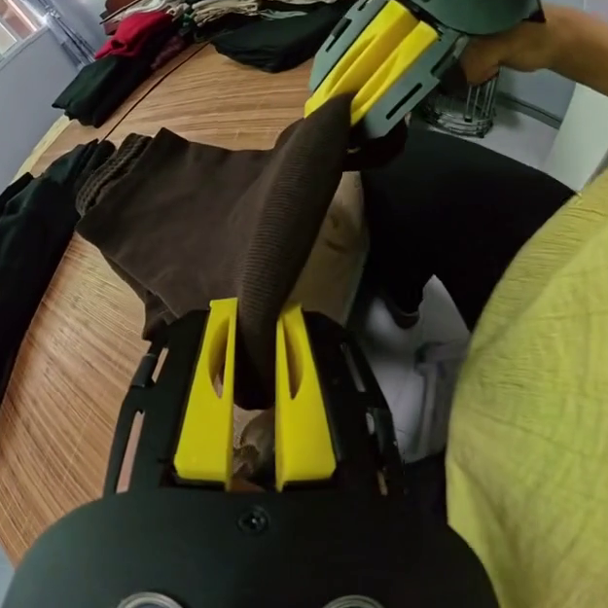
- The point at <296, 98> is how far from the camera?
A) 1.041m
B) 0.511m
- B
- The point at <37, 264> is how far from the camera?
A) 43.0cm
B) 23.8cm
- A
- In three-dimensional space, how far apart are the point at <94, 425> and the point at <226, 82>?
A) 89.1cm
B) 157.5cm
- A
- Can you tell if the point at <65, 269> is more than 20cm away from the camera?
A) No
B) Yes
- B
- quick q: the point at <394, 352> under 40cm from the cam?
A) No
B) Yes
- A
